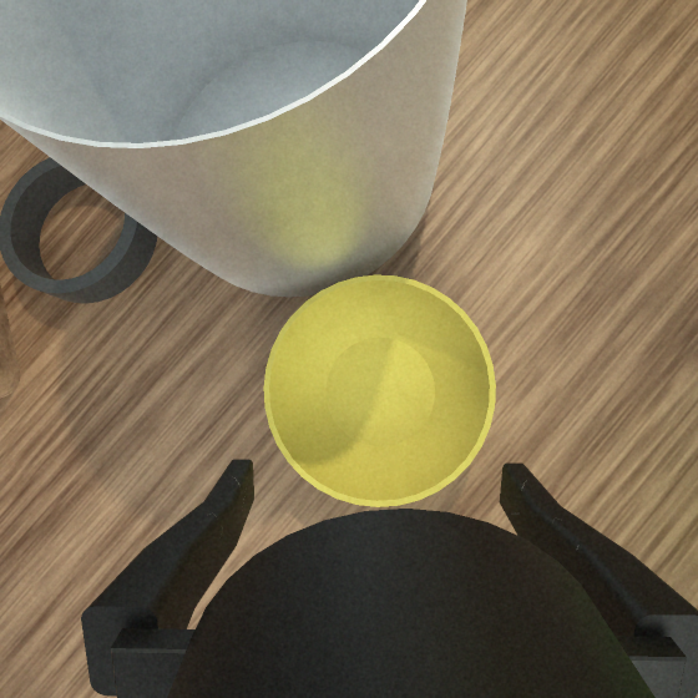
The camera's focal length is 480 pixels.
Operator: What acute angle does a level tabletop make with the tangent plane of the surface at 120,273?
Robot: 89 degrees
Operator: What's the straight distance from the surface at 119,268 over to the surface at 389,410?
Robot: 184 millimeters
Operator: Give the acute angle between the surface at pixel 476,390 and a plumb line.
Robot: 29 degrees
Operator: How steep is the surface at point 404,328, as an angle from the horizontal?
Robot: 37 degrees
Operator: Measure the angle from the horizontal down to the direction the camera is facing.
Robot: 79 degrees
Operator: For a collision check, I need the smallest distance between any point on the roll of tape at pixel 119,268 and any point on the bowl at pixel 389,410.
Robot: 112 millimeters
